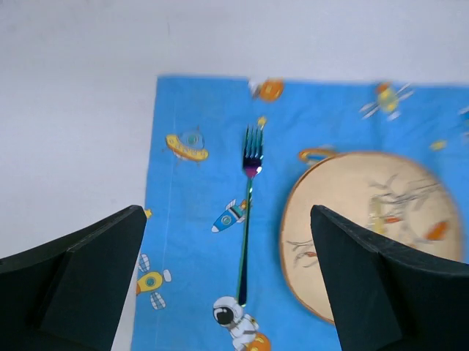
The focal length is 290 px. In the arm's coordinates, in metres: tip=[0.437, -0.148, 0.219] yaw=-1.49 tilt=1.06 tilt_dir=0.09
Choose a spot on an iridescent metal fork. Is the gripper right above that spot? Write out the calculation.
Iridescent metal fork: pixel (247, 219)
Spot straight below the gripper: (237, 220)
Gap right in the image ≈ 0.012 m
Gap up in the image ≈ 0.001 m
Image right, in the arm's axes = (cos(yaw), sin(yaw)) = (cos(-1.49), sin(-1.49)) = (0.081, -0.997)
Image up, in the arm's axes = (-sin(yaw), cos(yaw)) = (0.997, 0.081)
Move = gap right · image right + gap up · image up = 0.012 · (0.081, -0.997) + 0.001 · (0.997, 0.081) = (0.002, -0.012) m
New position = tip + move = (0.437, -0.148) + (0.002, -0.012) = (0.439, -0.160) m
Distance to move = √(0.002² + (-0.012)²) = 0.012 m
Lined up (within 0.02 m)? 0.012 < 0.02, so yes
